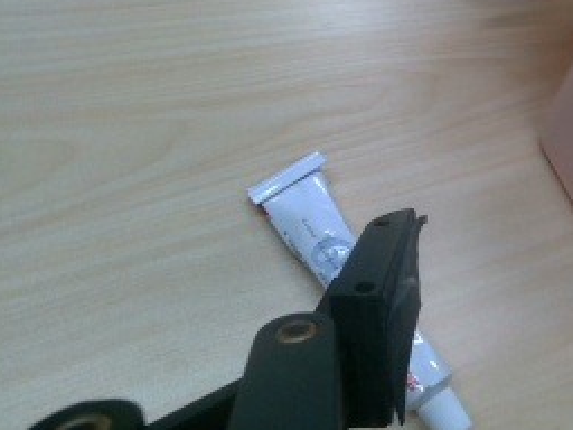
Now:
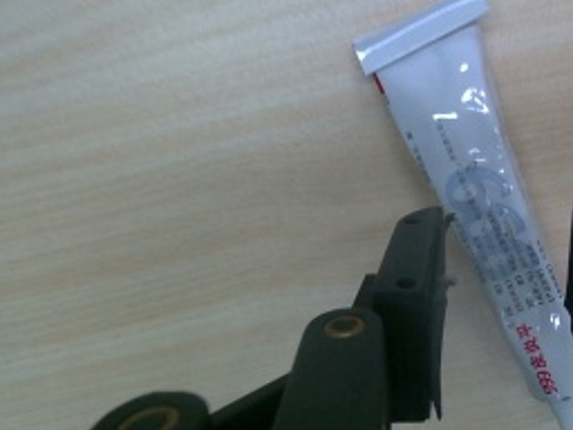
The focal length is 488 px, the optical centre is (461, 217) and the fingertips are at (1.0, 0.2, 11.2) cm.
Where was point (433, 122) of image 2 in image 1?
[299, 220]
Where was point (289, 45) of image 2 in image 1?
[204, 202]
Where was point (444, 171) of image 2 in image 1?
[309, 244]
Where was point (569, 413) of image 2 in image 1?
[430, 411]
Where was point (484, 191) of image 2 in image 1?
[337, 252]
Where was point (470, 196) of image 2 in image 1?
[328, 256]
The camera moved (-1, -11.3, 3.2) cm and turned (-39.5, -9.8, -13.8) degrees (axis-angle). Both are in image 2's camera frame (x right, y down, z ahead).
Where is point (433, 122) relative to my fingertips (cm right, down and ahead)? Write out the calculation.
In image 1: (299, 220)
Lens distortion: small
With the camera's turn undone = (299, 220) rotated by (39.5, 9.8, 13.8) degrees = (409, -212)
Parallax in y = -212 - 122 = -334 px
Pixels from centre = -212 - 217 = -429 px
Depth = (focal length × move down - pixels from centre × move ahead) / parallax = (488 × (-11.3) - (-429) × 3.2) / (-334) = (-5514.4 - (-1372.8)) / (-334) = -4141.6 / (-334) = 12.4 cm
Right of the camera = (x - centre x) × depth / focal length = (433 - 461) × 12.4 / 488 = -0.7 cm
Down from the camera = (y - centre y) × depth / focal length = (122 - 217) × 12.4 / 488 = -2.4 cm
Offset = (right, down, depth) - fingertips = (-0.7, -2.4, 12.4) - (1.0, 0.2, 11.2) = (-1.7, -2.6, 1.2) cm
Is that point where the fingertips would close? no
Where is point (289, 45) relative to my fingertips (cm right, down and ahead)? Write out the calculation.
In image 1: (204, 202)
Lens distortion: small
With the camera's turn undone = (204, 202) rotated by (39.5, 9.8, 13.8) degrees = (295, -268)
Parallax in y = -268 - 45 = -313 px
Pixels from centre = -268 - 217 = -485 px
Depth = (focal length × move down - pixels from centre × move ahead) / parallax = (488 × (-11.3) - (-485) × 3.2) / (-313) = (-5514.4 - (-1552)) / (-313) = -3962.4 / (-313) = 12.7 cm
Right of the camera = (x - centre x) × depth / focal length = (289 - 461) × 12.7 / 488 = -4.5 cm
Down from the camera = (y - centre y) × depth / focal length = (45 - 217) × 12.7 / 488 = -4.5 cm
Offset = (right, down, depth) - fingertips = (-4.5, -4.5, 12.7) - (1.0, 0.2, 11.2) = (-5.5, -4.7, 1.5) cm
Is that point where the fingertips would close? no
